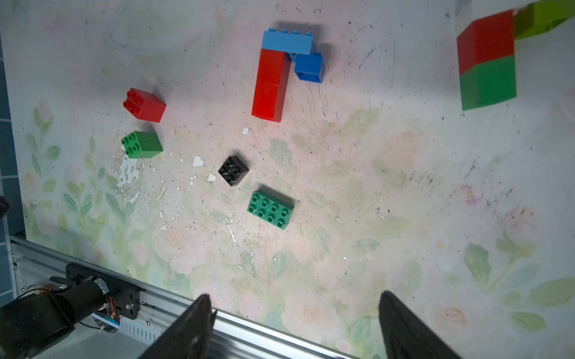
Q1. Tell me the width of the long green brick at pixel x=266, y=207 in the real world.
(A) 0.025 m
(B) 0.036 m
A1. (B)

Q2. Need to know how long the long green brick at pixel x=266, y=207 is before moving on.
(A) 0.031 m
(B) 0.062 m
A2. (B)

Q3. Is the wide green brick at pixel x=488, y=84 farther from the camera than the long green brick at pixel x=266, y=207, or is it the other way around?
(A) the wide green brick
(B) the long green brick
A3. (B)

